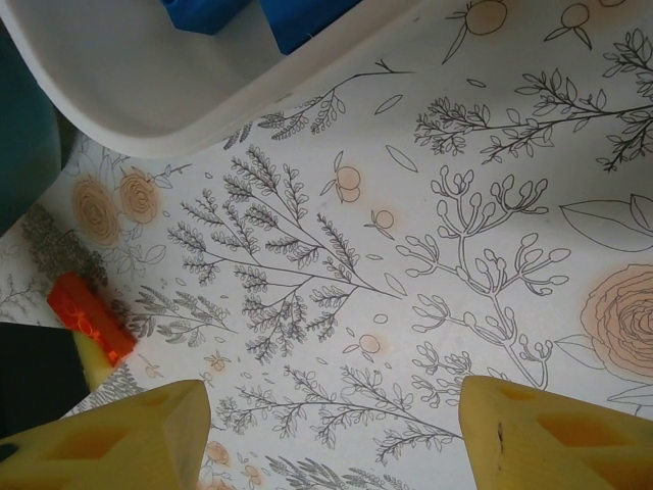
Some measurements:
the orange lego @ (90,316) sideways correction (centimeters):
14 left
remaining gripper advance to the orange lego @ (90,316) (centimeters):
13
side shift to align with the white container @ (153,92) (centimeters):
6 left
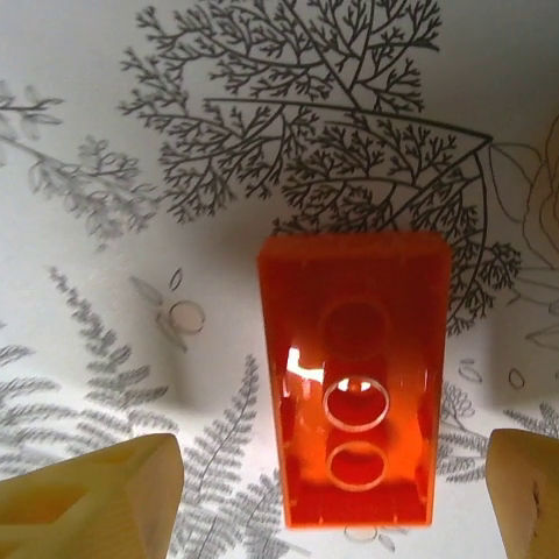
the floral cloth @ (92,141) sideways correction (centimeters):
4 left
